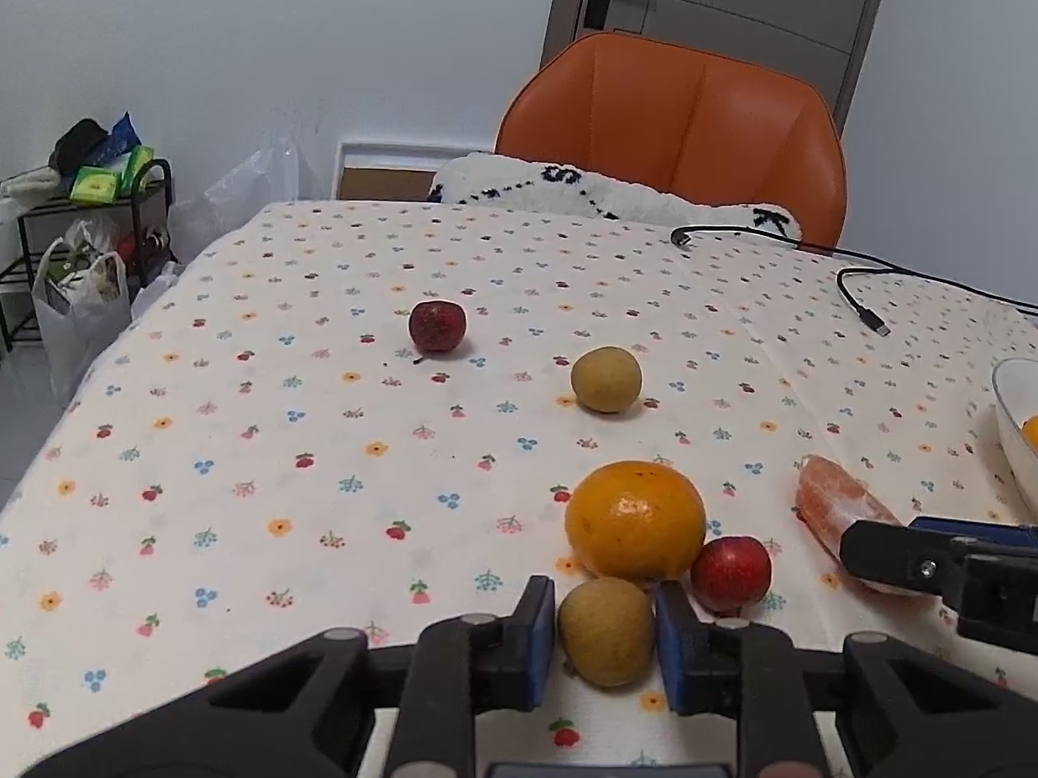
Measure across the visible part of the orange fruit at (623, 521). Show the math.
Actual size: about 3.9 cm
Edges: (565, 521), (705, 521)
Size in pixels = 705 - 565 = 140 px
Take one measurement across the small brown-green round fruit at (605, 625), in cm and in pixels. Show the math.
Actual size: about 2.8 cm
Edges: (597, 578), (617, 686)
Size in pixels = sqrt((617 - 597)^2 + (686 - 578)^2) = 110 px
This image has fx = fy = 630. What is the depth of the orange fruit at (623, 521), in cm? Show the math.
Distance from the camera = focal length * actual size / size in pixels = 630 * 3.9 / 140 = 17.6 cm
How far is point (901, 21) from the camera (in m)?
1.241
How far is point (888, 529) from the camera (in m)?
0.163
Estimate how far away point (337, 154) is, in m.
1.364
